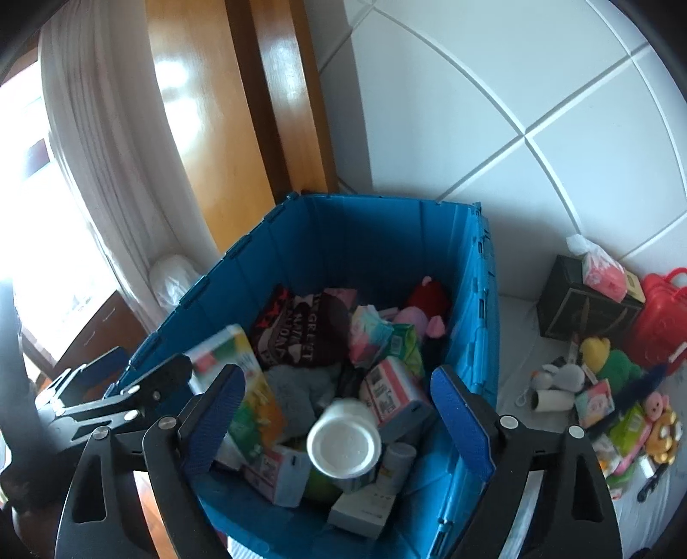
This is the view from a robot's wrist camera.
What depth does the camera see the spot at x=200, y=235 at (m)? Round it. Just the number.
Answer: 1.09
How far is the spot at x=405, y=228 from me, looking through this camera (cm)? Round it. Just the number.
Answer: 52
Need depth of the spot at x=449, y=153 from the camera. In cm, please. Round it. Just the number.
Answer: 48
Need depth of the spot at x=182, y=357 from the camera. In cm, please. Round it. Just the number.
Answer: 14
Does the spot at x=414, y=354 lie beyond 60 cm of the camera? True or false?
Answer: false
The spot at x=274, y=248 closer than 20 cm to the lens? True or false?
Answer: false
